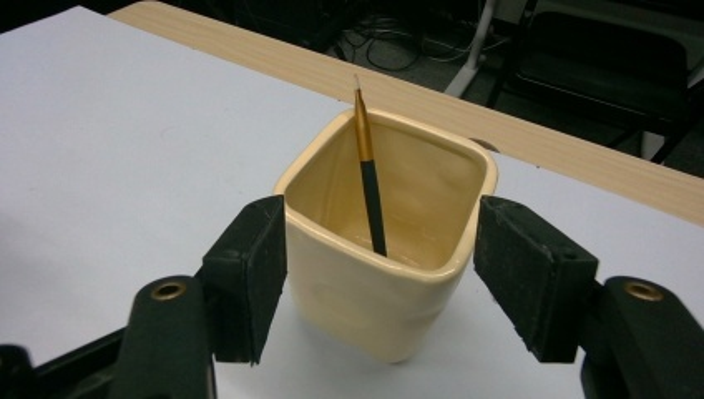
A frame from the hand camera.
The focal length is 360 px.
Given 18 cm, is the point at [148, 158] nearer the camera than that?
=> No
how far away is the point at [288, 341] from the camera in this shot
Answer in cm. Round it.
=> Around 22 cm
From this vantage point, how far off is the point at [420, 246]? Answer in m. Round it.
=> Around 0.24 m
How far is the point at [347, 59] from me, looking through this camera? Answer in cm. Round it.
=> Around 175 cm
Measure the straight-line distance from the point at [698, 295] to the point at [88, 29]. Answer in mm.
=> Around 661 mm
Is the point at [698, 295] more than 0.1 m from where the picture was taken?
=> Yes
